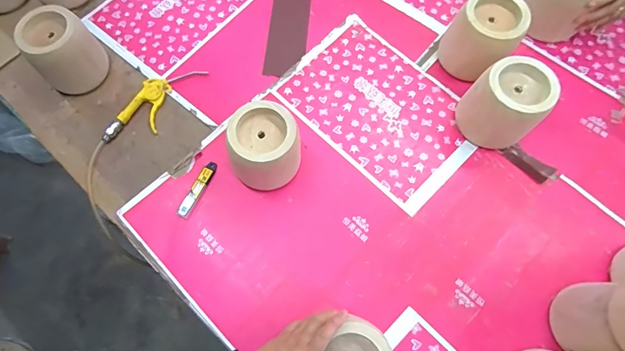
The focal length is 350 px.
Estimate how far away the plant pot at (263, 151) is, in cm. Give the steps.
Edge pixels: (261, 100), (261, 191)
Actual span ≈ 17.4 cm
Span in pixels = 191 − 100 = 91 px
Depth = focal length × actual span ÷ span in pixels = 350 × 17.4 ÷ 91 = 66.9 cm
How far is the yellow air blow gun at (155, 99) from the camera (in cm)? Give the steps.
Edge pixels: (102, 141), (208, 72)
Actual span ≈ 27.8 cm
Span in pixels = √((208 − 102)² + (141 − 72)²) = 126 px
Depth = focal length × actual span ÷ span in pixels = 350 × 27.8 ÷ 126 = 77.2 cm
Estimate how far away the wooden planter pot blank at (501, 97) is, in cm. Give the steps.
Edge pixels: (467, 140), (544, 64)
Actual span ≈ 21.0 cm
Span in pixels = √((544 − 467)² + (140 − 64)²) = 108 px
Depth = focal length × actual span ÷ span in pixels = 350 × 21.0 ÷ 108 = 68.1 cm
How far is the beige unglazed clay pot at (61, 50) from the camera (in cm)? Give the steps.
Edge pixels: (28, 11), (95, 88)
Actual span ≈ 22.0 cm
Span in pixels = √((95 − 28)² + (88 − 11)²) = 102 px
Depth = focal length × actual span ÷ span in pixels = 350 × 22.0 ÷ 102 = 75.5 cm
